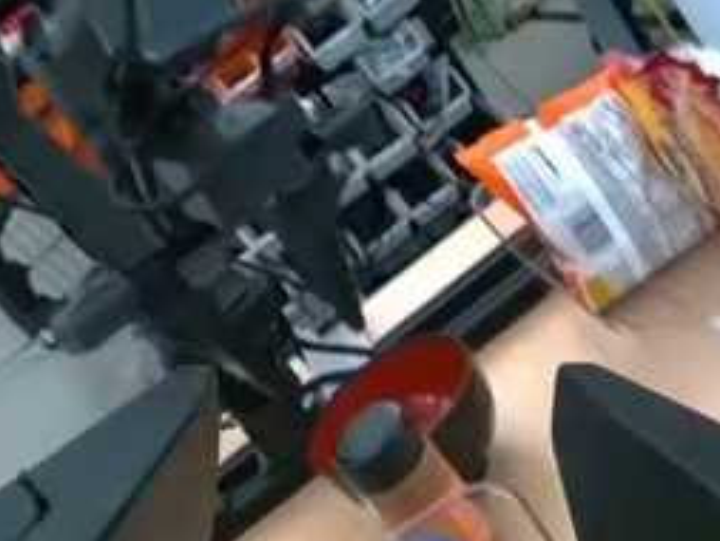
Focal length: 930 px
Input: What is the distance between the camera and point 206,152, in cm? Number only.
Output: 39.9
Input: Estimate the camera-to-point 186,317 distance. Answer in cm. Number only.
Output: 56.8
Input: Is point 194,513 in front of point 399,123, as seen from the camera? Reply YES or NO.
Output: YES
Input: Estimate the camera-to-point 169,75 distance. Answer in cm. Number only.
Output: 36.5
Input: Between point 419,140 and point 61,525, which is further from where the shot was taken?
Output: point 419,140
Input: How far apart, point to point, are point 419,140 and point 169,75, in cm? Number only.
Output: 191.8
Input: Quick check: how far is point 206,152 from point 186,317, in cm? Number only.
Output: 19.2
